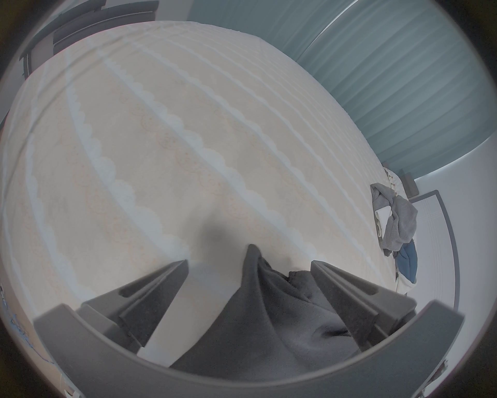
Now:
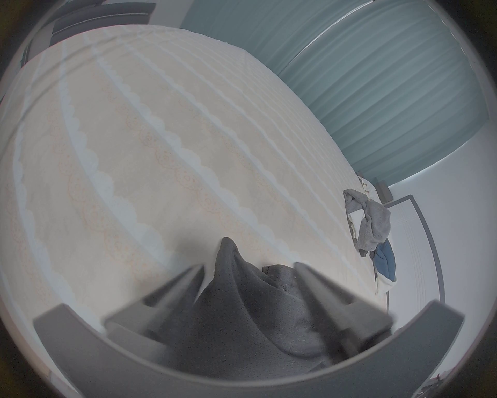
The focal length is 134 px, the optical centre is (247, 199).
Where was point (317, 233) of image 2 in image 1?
[344, 234]
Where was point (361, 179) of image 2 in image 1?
[387, 171]
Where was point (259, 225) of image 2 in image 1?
[287, 228]
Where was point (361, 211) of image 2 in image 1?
[388, 207]
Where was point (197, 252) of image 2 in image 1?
[224, 261]
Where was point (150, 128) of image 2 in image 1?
[167, 128]
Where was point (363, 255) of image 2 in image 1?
[386, 254]
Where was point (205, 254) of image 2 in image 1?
[231, 261]
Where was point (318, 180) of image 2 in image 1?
[345, 174]
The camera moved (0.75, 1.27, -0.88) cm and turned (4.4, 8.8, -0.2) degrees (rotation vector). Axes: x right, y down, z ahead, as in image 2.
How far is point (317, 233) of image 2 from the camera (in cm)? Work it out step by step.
Match in image 1: (344, 234)
Lens distortion: too large to triangulate
Depth: about 21.2 cm
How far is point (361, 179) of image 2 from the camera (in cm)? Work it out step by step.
Match in image 1: (387, 171)
Lens distortion: too large to triangulate
Depth: about 100.6 cm
